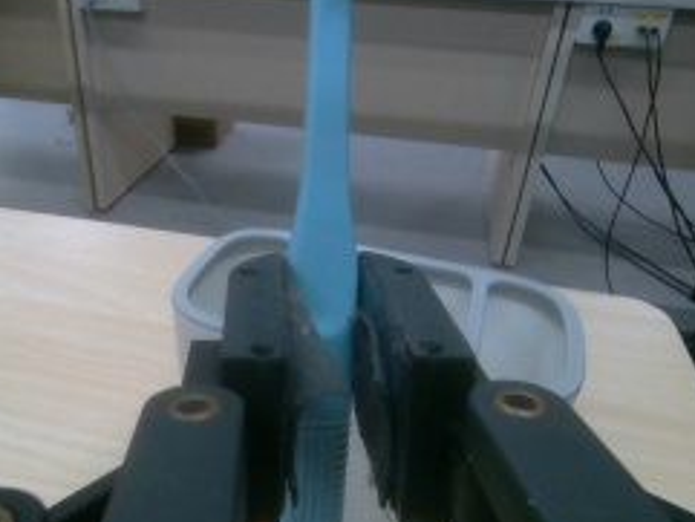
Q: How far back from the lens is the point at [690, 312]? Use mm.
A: 1657 mm.
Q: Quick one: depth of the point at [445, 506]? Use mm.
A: 82 mm.
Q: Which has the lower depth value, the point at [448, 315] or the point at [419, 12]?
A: The point at [448, 315].
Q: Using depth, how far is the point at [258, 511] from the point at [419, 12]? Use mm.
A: 1509 mm.
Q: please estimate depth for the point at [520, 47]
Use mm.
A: 1477 mm.
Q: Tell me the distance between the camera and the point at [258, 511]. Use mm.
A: 78 mm.
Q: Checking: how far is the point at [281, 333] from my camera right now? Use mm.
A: 81 mm.
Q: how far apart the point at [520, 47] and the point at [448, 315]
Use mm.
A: 1517 mm.
